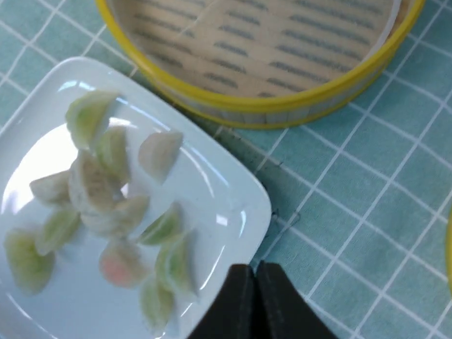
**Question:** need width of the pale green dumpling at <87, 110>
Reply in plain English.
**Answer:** The real width of the pale green dumpling at <87, 110> is roughly 2.9 cm.

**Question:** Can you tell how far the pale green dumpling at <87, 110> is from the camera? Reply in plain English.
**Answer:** The distance between the lens and the pale green dumpling at <87, 110> is 37.5 cm.

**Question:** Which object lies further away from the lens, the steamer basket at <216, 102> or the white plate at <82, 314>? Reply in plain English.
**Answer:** Of the steamer basket at <216, 102> and the white plate at <82, 314>, the camera is farther from the white plate.

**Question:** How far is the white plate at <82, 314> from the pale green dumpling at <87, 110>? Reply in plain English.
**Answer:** The 3D distance between the white plate at <82, 314> and the pale green dumpling at <87, 110> comes to 17.3 cm.

